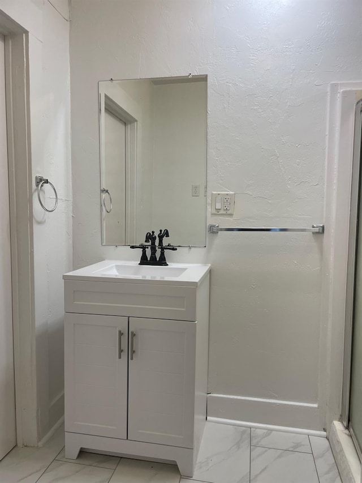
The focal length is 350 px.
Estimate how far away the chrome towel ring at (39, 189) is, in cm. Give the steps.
Endpoints: (42, 176), (48, 212)
Real size ≈ 16.8 cm
Apparent size = sqrt((48 - 42)^2 + (212 - 176)^2) = 36 px
Distance from the camera = focal length * real size / apparent size = 350 * 16.8 / 36 = 163.3 cm
